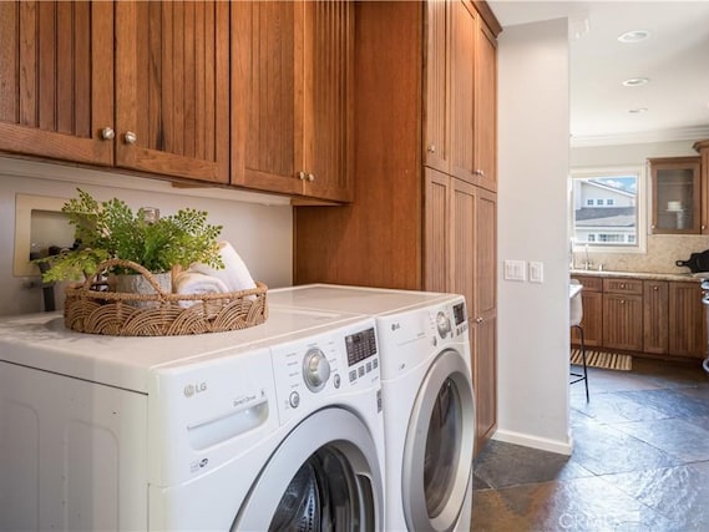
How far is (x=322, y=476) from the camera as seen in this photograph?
3.63ft

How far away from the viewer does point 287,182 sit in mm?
1667

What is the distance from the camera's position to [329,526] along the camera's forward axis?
1.13 meters

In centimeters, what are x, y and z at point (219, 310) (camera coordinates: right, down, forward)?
(-28, 9, 104)

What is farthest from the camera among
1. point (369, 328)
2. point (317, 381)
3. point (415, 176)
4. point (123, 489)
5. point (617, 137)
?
point (617, 137)

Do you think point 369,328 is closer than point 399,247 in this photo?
Yes

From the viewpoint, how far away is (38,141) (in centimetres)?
97

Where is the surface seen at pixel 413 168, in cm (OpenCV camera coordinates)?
(23, -39, 201)

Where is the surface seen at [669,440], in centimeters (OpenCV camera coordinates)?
(196, 109, 314)

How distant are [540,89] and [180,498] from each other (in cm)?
286

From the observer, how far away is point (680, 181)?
5.59m

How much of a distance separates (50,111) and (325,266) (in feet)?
4.33

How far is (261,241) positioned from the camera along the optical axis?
6.71 feet

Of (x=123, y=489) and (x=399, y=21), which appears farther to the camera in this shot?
(x=399, y=21)

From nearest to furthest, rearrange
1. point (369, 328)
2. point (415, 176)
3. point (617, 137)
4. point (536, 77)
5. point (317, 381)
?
point (317, 381)
point (369, 328)
point (415, 176)
point (536, 77)
point (617, 137)

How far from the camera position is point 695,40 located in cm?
315

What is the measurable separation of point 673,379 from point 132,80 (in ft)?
16.6

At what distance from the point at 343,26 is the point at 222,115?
864mm

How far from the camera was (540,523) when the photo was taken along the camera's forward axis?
219 cm

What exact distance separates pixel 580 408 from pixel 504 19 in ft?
8.97

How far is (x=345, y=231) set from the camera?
83.8 inches

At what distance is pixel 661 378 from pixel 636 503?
8.91ft

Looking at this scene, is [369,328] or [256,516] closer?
[256,516]
